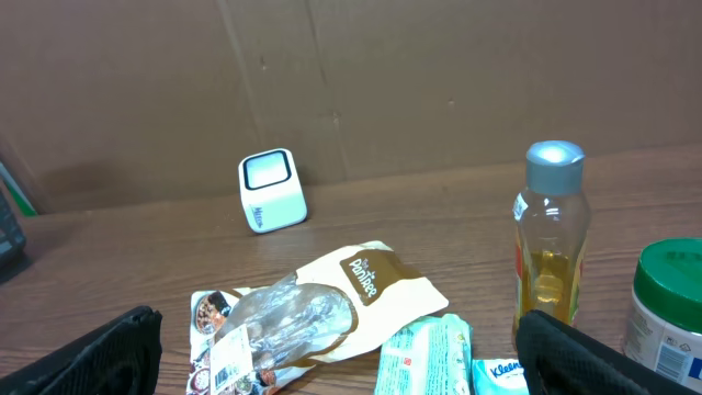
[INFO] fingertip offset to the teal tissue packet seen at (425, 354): Right: 5.7 centimeters / down: 14.5 centimeters / forward: 11.9 centimeters.
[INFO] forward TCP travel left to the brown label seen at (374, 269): 21.6 centimeters.
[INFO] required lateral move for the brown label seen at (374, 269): Right.
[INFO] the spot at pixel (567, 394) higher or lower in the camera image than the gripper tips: Lower.
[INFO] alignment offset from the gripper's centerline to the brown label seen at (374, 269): Right: 2.5 centimeters / down: 13.9 centimeters.
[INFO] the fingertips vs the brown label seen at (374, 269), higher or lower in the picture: Lower.
